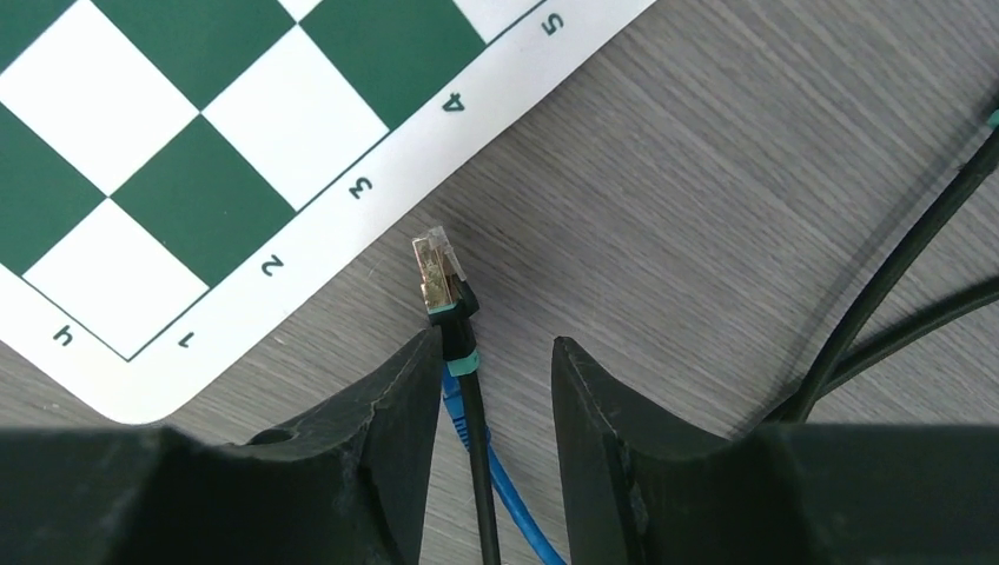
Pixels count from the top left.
1. Of the two sideways gaps around the chessboard seen at <177, 141>, is the gap to the left border the larger one?
A) no B) yes
A
2. Which half of a non-mirrored copy of this photo contains the part of the chessboard seen at <177, 141>, right or left?
A) right B) left
B
